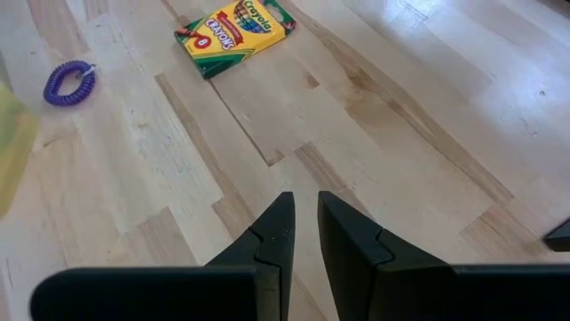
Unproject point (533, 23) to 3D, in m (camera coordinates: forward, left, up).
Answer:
(0.293, -0.256, 0.139)

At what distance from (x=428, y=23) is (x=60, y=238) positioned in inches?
15.79

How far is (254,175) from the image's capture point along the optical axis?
0.246 metres

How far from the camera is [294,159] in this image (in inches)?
9.85

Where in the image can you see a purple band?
(69, 82)

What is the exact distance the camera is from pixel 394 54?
0.289 meters

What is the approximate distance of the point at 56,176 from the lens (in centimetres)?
25.9

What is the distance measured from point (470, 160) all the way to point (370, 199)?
92 mm

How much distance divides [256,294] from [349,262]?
0.046m

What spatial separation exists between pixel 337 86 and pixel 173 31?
196mm

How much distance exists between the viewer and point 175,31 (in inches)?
12.22

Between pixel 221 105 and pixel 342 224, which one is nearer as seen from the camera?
pixel 342 224

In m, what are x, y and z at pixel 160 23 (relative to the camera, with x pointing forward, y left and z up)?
(0.332, 0.141, 0.157)

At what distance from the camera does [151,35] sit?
1.068 ft

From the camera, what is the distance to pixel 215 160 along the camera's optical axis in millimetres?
255

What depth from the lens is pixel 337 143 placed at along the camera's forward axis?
9.98 inches

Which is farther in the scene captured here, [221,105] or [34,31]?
[34,31]

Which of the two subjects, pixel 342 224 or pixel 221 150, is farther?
pixel 221 150
